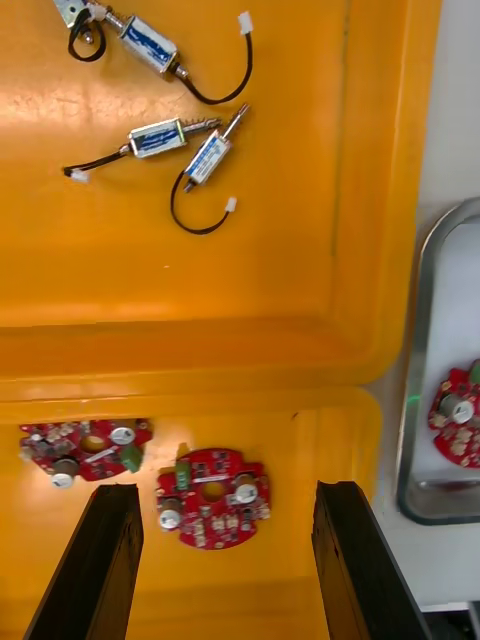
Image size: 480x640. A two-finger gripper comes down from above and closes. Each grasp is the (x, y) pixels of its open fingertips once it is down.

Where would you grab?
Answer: [[142, 102], [165, 178]]

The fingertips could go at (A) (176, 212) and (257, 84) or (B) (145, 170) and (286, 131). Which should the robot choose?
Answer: A

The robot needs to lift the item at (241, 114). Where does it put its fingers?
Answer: [[167, 207], [265, 88]]

